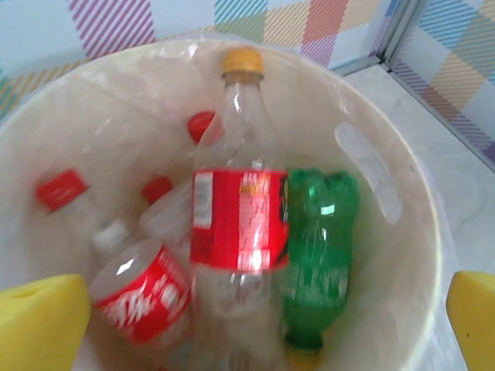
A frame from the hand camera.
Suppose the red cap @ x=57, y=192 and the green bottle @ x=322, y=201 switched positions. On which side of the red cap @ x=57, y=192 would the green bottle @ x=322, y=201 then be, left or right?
left
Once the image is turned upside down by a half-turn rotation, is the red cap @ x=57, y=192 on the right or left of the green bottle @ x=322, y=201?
right
